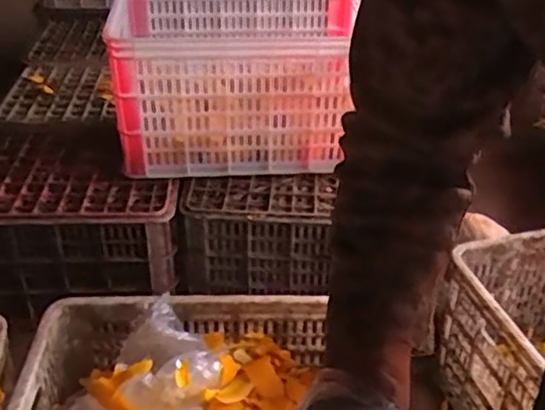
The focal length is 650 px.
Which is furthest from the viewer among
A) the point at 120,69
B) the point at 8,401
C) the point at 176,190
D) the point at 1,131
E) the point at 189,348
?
the point at 1,131

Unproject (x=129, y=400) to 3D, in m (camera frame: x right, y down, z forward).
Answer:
(-0.213, 0.290, 0.983)

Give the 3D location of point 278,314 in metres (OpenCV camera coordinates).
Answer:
(0.011, 0.182, 1.089)

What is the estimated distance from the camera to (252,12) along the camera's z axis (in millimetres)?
1483

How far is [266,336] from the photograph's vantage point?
1.10m

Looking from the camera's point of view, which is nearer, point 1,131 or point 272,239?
point 272,239

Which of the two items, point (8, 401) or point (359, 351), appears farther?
point (8, 401)

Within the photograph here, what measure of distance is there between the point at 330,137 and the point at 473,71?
37.72 inches

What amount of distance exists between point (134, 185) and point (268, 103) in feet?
1.05

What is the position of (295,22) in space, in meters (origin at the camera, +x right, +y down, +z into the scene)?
(0.052, -0.414, 1.469)

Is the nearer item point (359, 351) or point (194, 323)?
point (359, 351)

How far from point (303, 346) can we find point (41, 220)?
1.797ft

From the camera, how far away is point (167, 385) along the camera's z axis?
99.7 centimetres

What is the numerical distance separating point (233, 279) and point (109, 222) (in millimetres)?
273

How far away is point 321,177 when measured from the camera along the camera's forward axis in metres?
1.35

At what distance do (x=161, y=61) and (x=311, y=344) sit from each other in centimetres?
57.3

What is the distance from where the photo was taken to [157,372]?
101.6cm

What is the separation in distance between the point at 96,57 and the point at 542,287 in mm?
1384

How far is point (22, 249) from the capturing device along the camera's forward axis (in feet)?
4.24

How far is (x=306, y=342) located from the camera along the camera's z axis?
43.47 inches

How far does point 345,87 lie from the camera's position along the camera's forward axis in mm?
1235

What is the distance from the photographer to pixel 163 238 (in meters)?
1.28

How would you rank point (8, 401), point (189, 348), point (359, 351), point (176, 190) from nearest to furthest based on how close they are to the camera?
point (359, 351) → point (8, 401) → point (189, 348) → point (176, 190)
